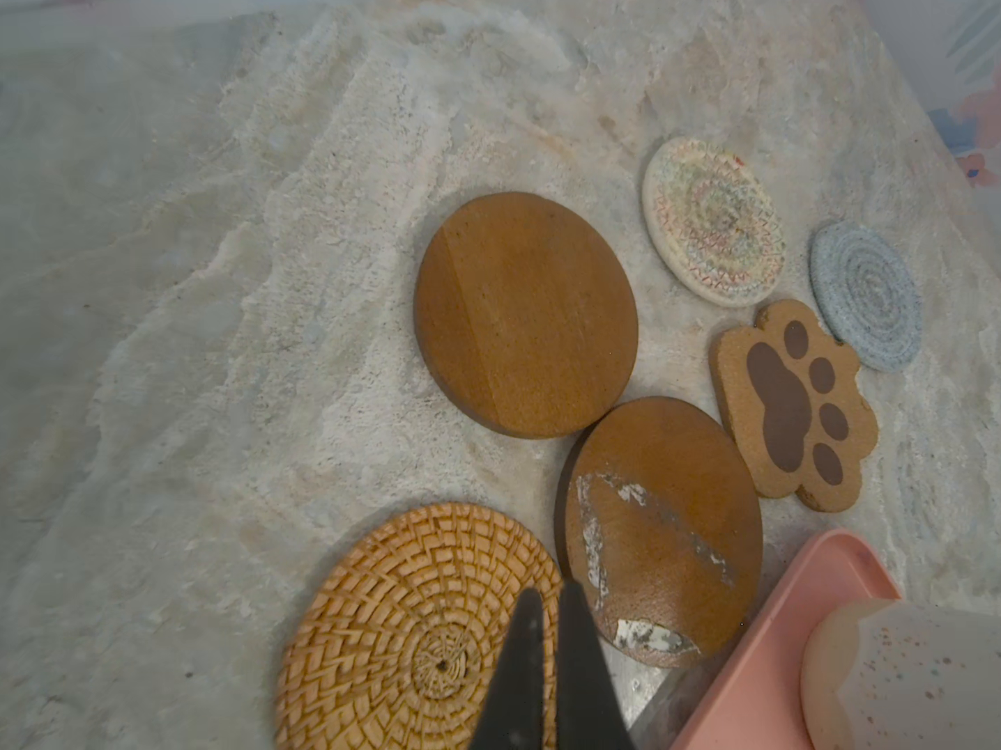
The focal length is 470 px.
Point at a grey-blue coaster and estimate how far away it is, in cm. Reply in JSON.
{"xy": [867, 295], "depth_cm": 32.6}
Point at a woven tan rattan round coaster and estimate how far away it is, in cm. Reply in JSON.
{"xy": [397, 641], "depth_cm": 16.6}
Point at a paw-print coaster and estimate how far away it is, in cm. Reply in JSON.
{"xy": [797, 414], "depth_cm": 27.1}
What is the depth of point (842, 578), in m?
0.258
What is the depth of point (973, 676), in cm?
17.1
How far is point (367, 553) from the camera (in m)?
0.169
